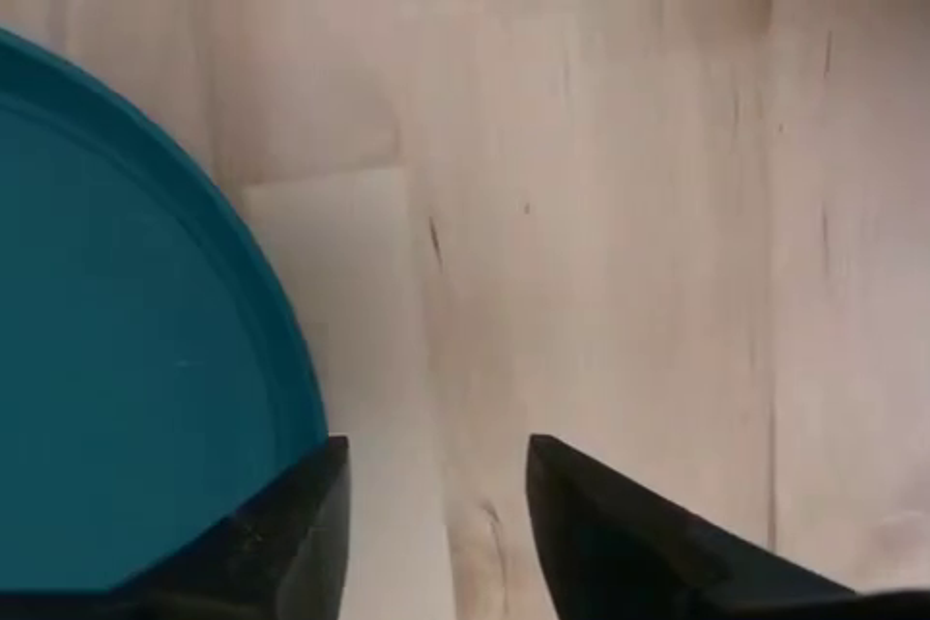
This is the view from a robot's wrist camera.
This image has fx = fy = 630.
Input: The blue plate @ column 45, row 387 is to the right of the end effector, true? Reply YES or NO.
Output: NO
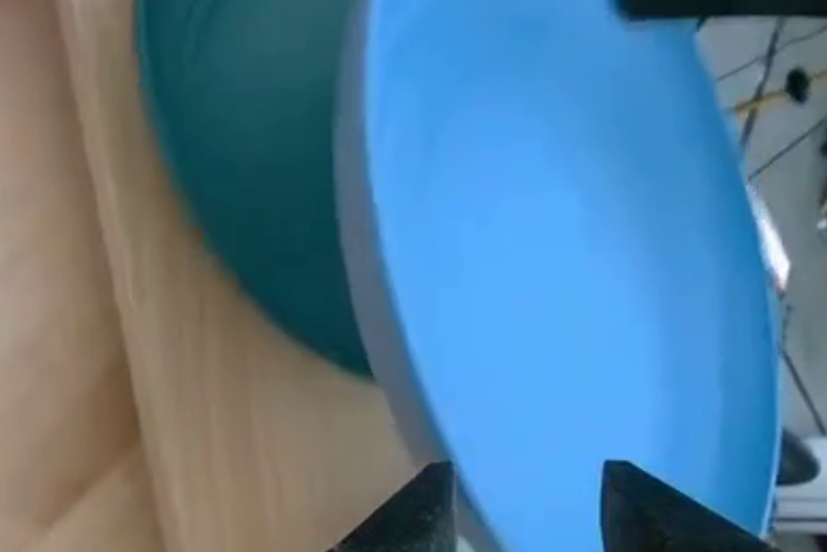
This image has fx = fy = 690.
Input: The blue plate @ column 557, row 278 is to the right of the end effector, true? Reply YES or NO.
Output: YES
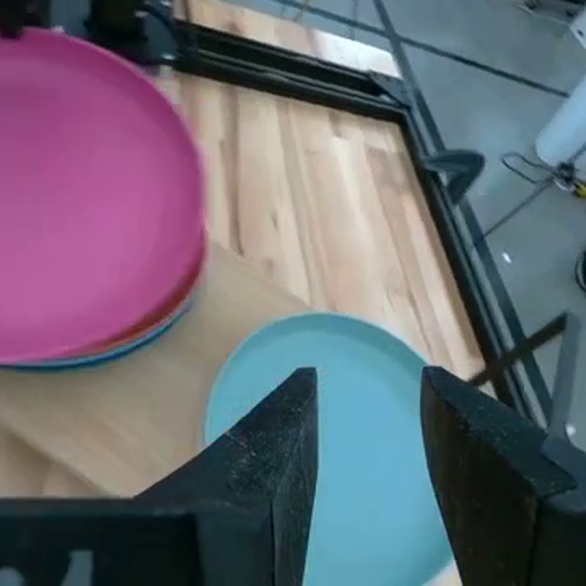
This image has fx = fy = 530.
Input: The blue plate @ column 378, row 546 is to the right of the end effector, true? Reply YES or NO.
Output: YES
